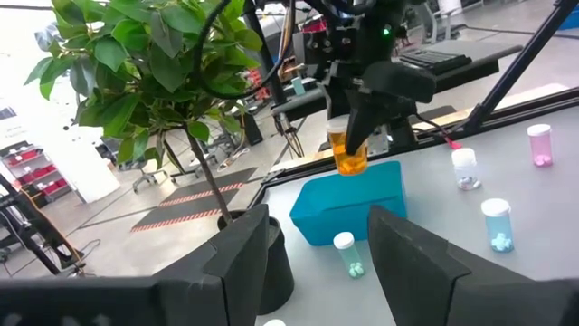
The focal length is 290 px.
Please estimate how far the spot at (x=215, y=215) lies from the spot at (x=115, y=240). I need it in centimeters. 146.4
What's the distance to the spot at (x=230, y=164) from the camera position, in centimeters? 438.8
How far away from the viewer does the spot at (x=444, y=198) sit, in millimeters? 471
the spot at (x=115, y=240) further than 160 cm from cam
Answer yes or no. Yes.
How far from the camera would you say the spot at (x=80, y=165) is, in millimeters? 4632
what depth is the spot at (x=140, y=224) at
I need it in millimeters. 3618
